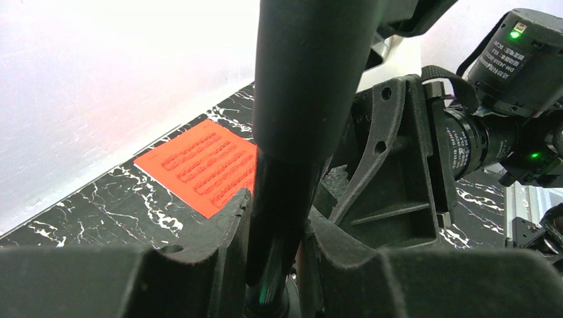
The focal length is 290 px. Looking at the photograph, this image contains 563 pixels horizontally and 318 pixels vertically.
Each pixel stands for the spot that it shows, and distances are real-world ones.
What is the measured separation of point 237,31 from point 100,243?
0.58m

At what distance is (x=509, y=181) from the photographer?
244 millimetres

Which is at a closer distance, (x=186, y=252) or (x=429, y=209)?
(x=186, y=252)

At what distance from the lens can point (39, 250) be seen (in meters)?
0.03

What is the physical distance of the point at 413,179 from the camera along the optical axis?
16.7 cm

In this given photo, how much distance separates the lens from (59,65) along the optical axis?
42.9 cm

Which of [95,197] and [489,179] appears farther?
[489,179]

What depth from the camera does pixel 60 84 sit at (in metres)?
0.44

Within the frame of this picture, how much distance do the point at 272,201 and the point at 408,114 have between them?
0.358 feet

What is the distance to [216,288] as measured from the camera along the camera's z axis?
0.06m

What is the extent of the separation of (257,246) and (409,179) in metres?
0.11

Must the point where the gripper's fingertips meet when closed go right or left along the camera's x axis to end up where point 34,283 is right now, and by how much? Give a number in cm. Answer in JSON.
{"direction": "left", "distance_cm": 2.4}

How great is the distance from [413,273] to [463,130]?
0.670 feet

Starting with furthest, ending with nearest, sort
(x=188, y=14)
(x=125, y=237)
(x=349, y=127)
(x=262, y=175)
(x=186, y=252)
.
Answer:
1. (x=188, y=14)
2. (x=125, y=237)
3. (x=349, y=127)
4. (x=262, y=175)
5. (x=186, y=252)

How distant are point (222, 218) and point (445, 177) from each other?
5.47 inches

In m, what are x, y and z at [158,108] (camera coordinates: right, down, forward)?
(-0.257, -0.117, 0.623)

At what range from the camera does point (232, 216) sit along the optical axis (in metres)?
0.10

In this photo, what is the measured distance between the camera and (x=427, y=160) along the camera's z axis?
174mm

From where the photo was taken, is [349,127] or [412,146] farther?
[349,127]

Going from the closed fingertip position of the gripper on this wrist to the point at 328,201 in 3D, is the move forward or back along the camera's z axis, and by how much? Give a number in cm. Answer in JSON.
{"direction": "forward", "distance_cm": 4.4}

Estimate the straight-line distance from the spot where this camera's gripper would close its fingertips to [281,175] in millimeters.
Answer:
63

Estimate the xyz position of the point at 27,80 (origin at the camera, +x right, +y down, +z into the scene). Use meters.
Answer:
(-0.354, -0.116, 0.403)

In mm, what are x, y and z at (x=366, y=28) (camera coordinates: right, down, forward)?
(20, -30, 64)

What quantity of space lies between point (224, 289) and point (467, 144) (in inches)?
7.79

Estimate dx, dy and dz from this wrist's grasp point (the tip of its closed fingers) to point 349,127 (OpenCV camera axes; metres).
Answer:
(0.056, -0.043, 0.060)

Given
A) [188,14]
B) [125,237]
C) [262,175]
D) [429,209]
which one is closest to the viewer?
[262,175]

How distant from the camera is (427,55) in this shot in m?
0.66
